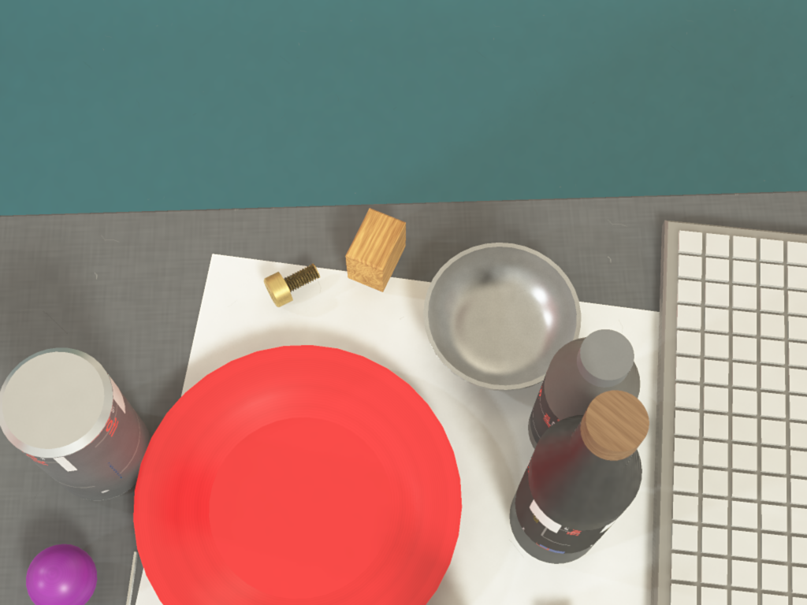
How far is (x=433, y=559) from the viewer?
0.732 m

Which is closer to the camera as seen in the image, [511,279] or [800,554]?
[800,554]

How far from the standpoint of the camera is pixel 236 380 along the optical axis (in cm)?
77.6

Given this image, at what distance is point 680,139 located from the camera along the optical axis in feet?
5.553

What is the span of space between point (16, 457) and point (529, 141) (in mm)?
1070

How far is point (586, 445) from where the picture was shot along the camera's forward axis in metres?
0.559

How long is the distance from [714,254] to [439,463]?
24.7 centimetres

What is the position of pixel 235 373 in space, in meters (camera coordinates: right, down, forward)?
(-0.113, 0.047, 0.776)

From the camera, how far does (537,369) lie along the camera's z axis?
78.6 centimetres

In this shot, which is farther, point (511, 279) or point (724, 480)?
point (511, 279)

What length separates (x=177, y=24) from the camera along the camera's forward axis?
5.776ft

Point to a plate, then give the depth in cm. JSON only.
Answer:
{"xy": [298, 487], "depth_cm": 76.5}

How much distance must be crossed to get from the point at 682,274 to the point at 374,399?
232 millimetres

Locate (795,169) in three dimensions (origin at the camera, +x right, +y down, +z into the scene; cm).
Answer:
(56.6, -19.2, 167.5)

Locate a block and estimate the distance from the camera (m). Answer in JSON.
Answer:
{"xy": [376, 250], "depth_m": 0.788}

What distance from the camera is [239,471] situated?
76.8cm

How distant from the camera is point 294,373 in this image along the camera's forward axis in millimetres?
781

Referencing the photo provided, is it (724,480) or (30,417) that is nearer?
(30,417)

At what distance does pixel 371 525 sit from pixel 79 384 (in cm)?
21.2
